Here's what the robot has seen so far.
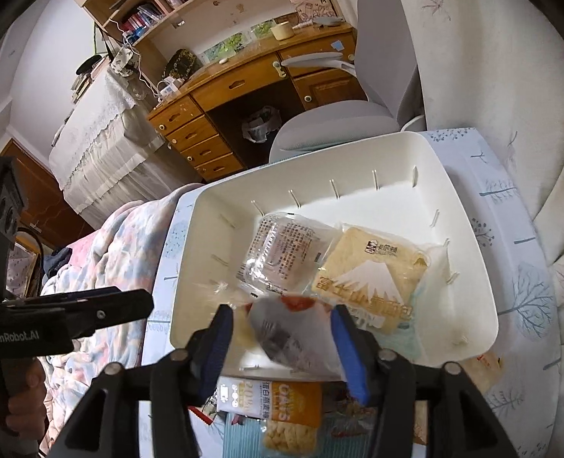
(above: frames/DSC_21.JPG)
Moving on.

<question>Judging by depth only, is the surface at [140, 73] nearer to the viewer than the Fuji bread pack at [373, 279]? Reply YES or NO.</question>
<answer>NO</answer>
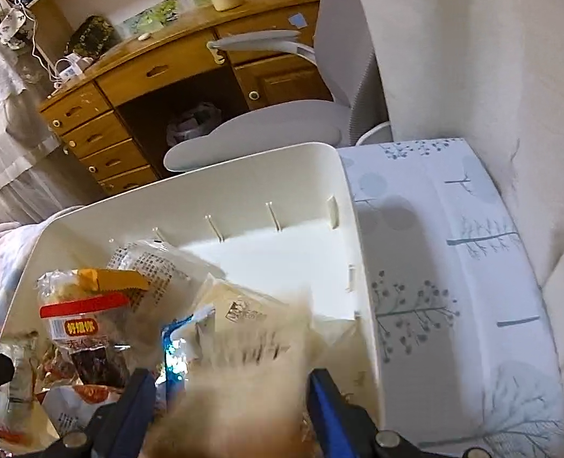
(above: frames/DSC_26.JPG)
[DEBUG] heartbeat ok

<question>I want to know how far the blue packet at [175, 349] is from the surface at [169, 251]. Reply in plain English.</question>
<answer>Somewhere around 12.6 centimetres.</answer>
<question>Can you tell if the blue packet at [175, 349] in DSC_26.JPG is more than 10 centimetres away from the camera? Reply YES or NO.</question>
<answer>YES</answer>
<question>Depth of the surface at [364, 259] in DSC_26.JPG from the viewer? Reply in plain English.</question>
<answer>17.5 centimetres or so.</answer>
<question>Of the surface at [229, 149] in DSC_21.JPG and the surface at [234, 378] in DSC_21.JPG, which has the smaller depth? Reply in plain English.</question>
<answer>The surface at [234, 378] in DSC_21.JPG is in front.</answer>
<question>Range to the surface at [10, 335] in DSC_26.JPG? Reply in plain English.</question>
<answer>The camera is 22.0 centimetres from the surface at [10, 335] in DSC_26.JPG.</answer>
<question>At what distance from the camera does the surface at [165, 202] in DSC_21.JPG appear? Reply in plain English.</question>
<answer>The camera is 70.2 centimetres from the surface at [165, 202] in DSC_21.JPG.</answer>
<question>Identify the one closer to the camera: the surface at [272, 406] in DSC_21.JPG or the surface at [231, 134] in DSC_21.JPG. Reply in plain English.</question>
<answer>The surface at [272, 406] in DSC_21.JPG sits closer.</answer>
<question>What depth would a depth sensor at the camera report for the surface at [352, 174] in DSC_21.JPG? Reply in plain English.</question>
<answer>It's roughly 29.8 centimetres from the lens.</answer>
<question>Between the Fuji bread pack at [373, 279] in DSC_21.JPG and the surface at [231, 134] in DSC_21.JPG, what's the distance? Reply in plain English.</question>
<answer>Close to 134.9 centimetres.</answer>
